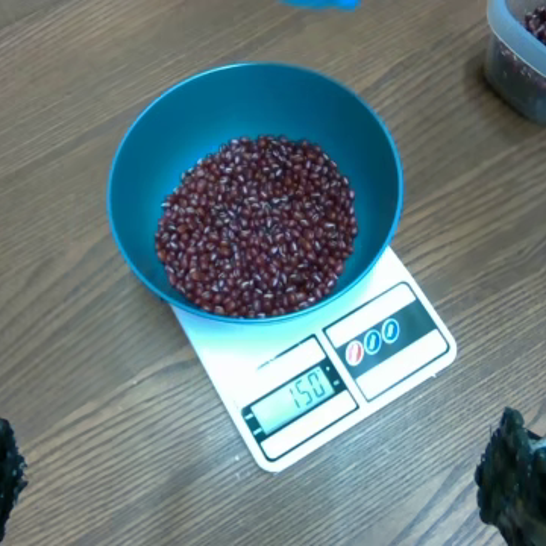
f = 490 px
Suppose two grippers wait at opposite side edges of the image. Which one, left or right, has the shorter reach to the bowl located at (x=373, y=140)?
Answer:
right
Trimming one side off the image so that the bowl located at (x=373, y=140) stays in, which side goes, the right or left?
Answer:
left
